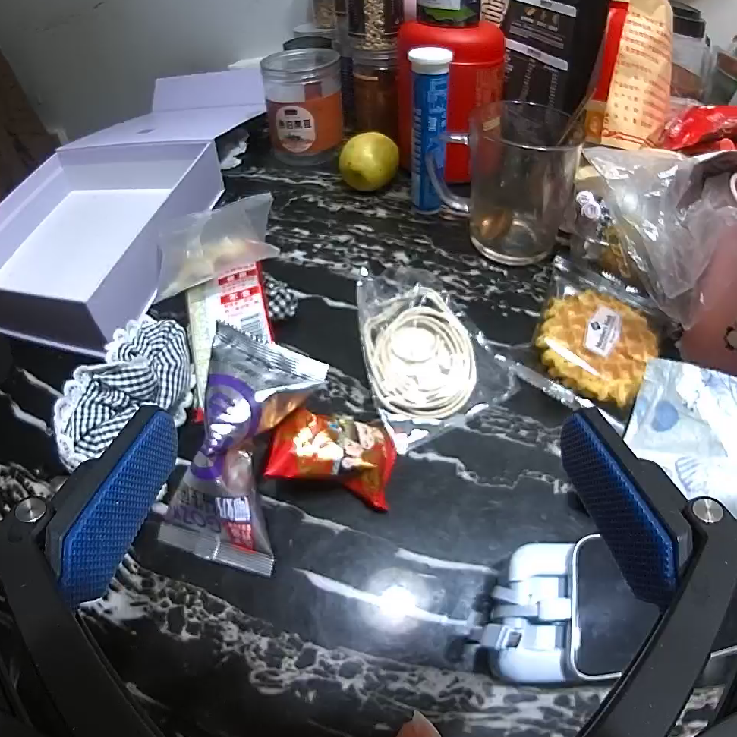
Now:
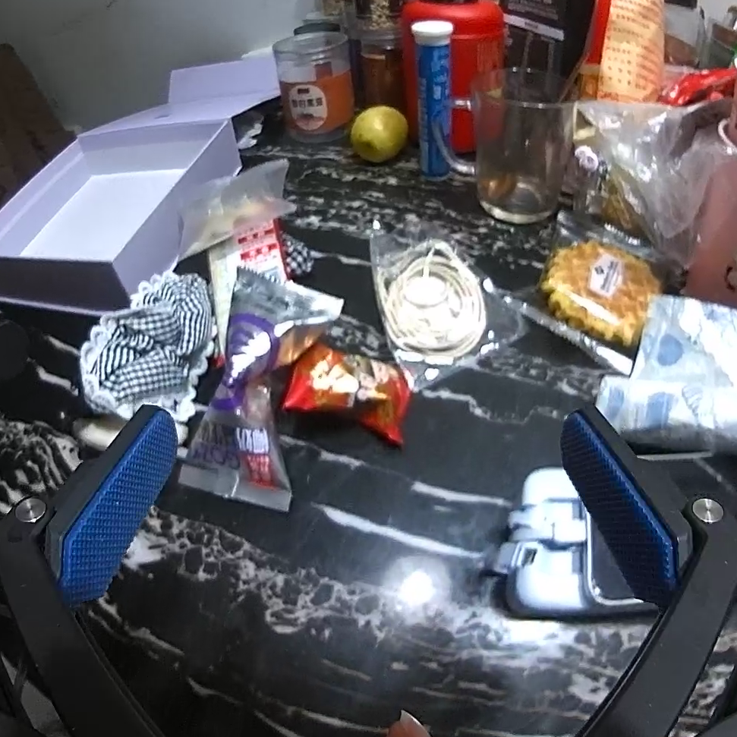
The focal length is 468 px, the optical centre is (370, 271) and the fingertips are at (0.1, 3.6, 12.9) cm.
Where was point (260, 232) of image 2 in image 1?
[242, 273]
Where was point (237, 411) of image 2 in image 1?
[217, 480]
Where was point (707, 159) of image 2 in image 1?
[718, 220]
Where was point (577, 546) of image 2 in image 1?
[561, 622]
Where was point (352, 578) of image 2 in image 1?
[336, 643]
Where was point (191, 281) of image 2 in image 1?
[168, 328]
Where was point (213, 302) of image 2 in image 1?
[192, 349]
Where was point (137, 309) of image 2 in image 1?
[112, 364]
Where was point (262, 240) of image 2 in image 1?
[243, 283]
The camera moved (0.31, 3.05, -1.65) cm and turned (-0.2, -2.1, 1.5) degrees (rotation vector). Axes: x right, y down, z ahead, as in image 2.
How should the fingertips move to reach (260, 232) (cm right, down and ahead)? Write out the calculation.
Match in image 1: (242, 273)
Lens distortion: small
With the camera's turn undone = (242, 273) rotated by (0.2, 2.1, -1.5) degrees = (260, 274)
Disparity in y = 274 − 232 = 42 px
Pixels from centre = 274 − 271 = 3 px
Depth = (focal length × move down − pixels from centre × move ahead) ÷ disparity = (468 × 3.05 − 3 × (-1.65)) ÷ 42 = (1427.4 − (-4.95)) ÷ 42 = 1432.35 ÷ 42 = 34.1 cm
Right of the camera ≈ -8.2 cm
Down from the camera ≈ -2.9 cm
Offset = (right, down, depth) − fingertips = (-8.2, -2.9, 34.1) − (0.1, 3.6, 12.9) = (-8.3, -6.5, 21.2) cm
Is that point where the fingertips would close? no
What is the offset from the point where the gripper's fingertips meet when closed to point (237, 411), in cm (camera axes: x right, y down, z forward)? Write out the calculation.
Match in image 1: (217, 480)
Lens distortion: too large to triangulate
Depth ≈ 21.4 cm
Right of the camera ≈ -6.5 cm
Down from the camera ≈ 6.8 cm
Offset = (right, down, depth) − fingertips = (-6.5, 6.8, 21.4) − (0.1, 3.6, 12.9) = (-6.6, 3.2, 8.5) cm
Is that point where the fingertips would close? no
